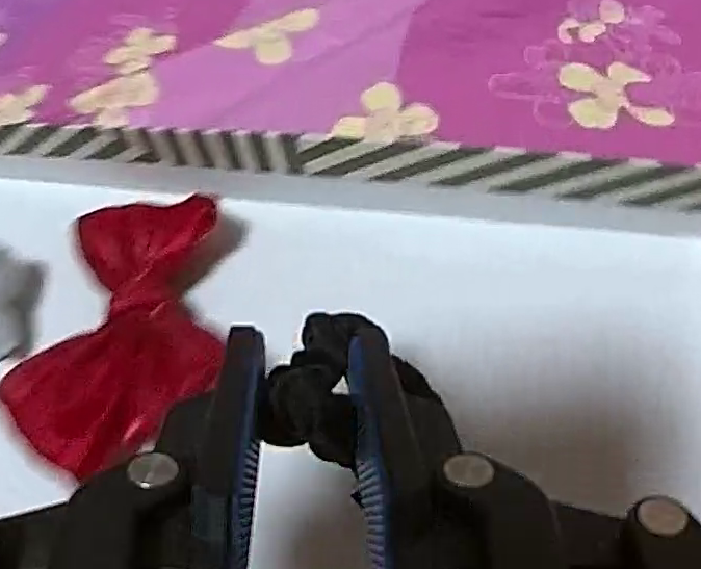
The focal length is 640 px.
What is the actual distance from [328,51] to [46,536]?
0.234 m

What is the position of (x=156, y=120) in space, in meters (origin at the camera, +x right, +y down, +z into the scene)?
(-0.084, -0.070, 0.259)

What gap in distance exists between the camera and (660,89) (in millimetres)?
239

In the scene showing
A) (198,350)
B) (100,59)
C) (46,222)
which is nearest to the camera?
(198,350)

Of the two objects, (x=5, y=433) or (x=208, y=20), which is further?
(x=208, y=20)

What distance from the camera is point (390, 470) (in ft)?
0.281

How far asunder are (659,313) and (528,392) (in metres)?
0.052

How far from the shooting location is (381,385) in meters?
0.106

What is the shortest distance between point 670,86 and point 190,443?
24.3cm

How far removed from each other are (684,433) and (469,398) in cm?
6.9

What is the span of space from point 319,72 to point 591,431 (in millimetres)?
178

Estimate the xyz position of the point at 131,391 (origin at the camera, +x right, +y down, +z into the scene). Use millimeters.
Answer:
(-63, 33, 178)

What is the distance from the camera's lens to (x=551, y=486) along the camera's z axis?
17.2cm

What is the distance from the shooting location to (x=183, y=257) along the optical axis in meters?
0.205

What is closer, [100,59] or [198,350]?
[198,350]

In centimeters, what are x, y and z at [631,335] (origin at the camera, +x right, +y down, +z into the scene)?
(8.9, 1.9, 18.9)

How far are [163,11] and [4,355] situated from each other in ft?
0.689

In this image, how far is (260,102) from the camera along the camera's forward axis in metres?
0.258

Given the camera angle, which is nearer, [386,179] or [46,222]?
[386,179]

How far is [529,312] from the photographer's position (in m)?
0.198

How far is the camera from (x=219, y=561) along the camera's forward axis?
71mm

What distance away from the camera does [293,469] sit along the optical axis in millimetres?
185

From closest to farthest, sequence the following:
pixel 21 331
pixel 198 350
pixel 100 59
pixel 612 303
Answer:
pixel 198 350
pixel 612 303
pixel 21 331
pixel 100 59
